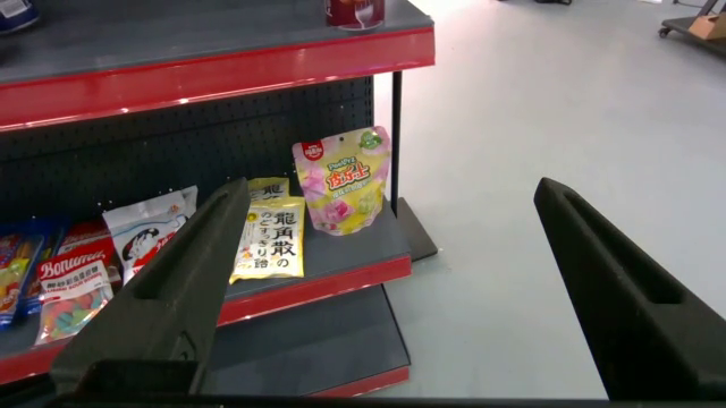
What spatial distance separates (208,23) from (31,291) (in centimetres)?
58.5

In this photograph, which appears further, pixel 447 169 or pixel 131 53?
pixel 447 169

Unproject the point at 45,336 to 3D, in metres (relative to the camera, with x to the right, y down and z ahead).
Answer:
(-0.519, 0.212, 0.611)

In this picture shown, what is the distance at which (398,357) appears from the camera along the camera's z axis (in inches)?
39.66

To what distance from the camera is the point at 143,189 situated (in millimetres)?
803

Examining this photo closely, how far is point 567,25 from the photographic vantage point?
2.909 m

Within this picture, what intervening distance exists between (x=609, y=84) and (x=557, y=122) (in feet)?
2.010

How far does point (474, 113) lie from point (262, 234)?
1.678m

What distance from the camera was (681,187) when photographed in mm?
1730

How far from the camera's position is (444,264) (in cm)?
138.3

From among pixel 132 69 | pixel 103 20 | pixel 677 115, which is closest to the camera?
pixel 132 69

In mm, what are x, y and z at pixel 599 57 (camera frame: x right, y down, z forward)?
(1599, -1013, 2568)

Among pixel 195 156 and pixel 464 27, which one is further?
pixel 464 27

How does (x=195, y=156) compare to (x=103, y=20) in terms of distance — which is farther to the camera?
(x=195, y=156)

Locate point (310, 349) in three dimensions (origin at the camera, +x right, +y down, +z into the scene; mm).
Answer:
(-147, 390, 1016)

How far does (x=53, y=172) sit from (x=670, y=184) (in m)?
2.262

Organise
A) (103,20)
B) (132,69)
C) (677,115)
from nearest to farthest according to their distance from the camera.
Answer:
(132,69)
(103,20)
(677,115)

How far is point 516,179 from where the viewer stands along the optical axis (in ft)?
5.751

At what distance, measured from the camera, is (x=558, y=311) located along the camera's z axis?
1268 millimetres

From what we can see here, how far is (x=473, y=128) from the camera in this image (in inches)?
78.76

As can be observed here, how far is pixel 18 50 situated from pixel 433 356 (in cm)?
113.7

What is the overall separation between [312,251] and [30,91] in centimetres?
47.8

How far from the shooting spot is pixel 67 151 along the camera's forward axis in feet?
2.308
